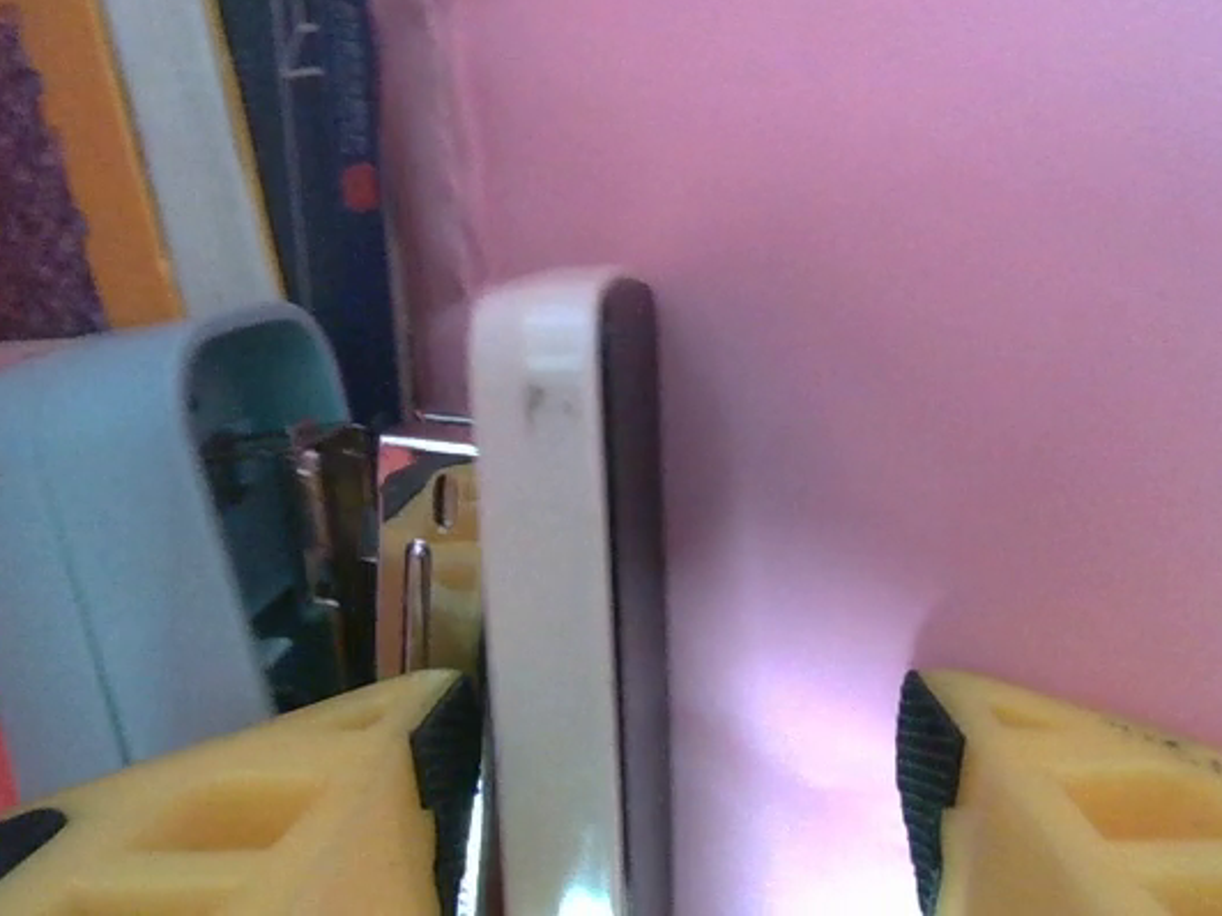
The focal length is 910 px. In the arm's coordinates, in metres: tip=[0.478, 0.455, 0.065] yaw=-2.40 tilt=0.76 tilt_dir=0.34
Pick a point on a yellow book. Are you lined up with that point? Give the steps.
Yellow book: at (40, 88)
Where the gripper would land if lowered straight down: (690, 715)
Offset right in the picture ≈ -0.113 m
Offset up in the picture ≈ 0.071 m
Picture right, in the arm's axes = (cos(yaw), sin(yaw)) = (cos(-2.40), sin(-2.40)) = (-0.737, -0.675)
Picture up, in the arm's axes = (-sin(yaw), cos(yaw)) = (0.675, -0.737)
Move = offset right · picture right + offset up · picture up = -0.113 · (-0.737, -0.675) + 0.071 · (0.675, -0.737) = (0.131, 0.024) m
Target = tip + move = (0.478, 0.455) + (0.131, 0.024) = (0.609, 0.479) m
Length of the move = √(0.131² + 0.024²) = 0.133 m
Lined up (within 0.02 m)? 0.133 ≥ 0.02, so no
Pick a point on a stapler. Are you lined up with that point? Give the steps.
Stapler: at (548, 571)
Where the gripper would land if lowered straight down: (690, 715)
Offset right in the picture ≈ -0.003 m
Offset up in the picture ≈ 0.020 m
Picture right, in the arm's axes = (cos(yaw), sin(yaw)) = (cos(-2.40), sin(-2.40)) = (-0.737, -0.675)
Picture up, in the arm's axes = (-sin(yaw), cos(yaw)) = (0.675, -0.737)
Move = offset right · picture right + offset up · picture up = -0.003 · (-0.737, -0.675) + 0.020 · (0.675, -0.737) = (0.016, -0.013) m
Target = tip + move = (0.478, 0.455) + (0.016, -0.013) = (0.494, 0.442) m
Length of the move = √(0.016² + (-0.013)²) = 0.021 m
Lined up (within 0.02 m)? 0.021 ≥ 0.02, so no
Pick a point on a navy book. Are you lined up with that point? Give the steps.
Navy book: at (316, 88)
Where the gripper would land if lowered straight down: (690, 715)
Offset right in the picture ≈ -0.062 m
Offset up in the picture ≈ 0.067 m
Picture right, in the arm's axes = (cos(yaw), sin(yaw)) = (cos(-2.40), sin(-2.40)) = (-0.737, -0.675)
Picture up, in the arm's axes = (-sin(yaw), cos(yaw)) = (0.675, -0.737)
Move = offset right · picture right + offset up · picture up = -0.062 · (-0.737, -0.675) + 0.067 · (0.675, -0.737) = (0.091, -0.008) m
Target = tip + move = (0.478, 0.455) + (0.091, -0.008) = (0.569, 0.447) m
Length of the move = √(0.091² + (-0.008)²) = 0.091 m
Lined up (within 0.02 m)? 0.091 ≥ 0.02, so no
